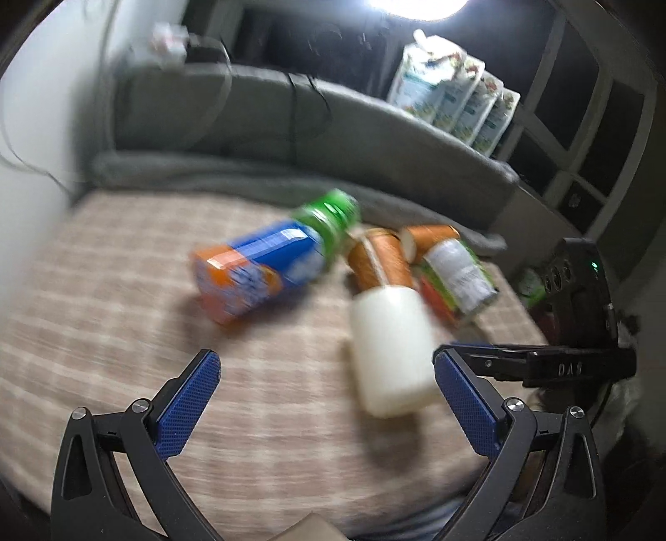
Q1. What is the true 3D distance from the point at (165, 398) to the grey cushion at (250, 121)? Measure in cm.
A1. Around 37.9 cm

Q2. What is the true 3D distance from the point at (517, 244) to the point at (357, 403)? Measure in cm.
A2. Around 67.1 cm

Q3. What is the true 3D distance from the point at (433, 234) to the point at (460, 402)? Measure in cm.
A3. Around 31.1 cm

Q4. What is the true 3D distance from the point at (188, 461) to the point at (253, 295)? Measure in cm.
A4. Around 14.2 cm

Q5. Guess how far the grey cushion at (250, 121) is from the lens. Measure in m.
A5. Around 0.321 m

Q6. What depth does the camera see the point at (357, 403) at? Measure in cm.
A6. Around 19.9 cm

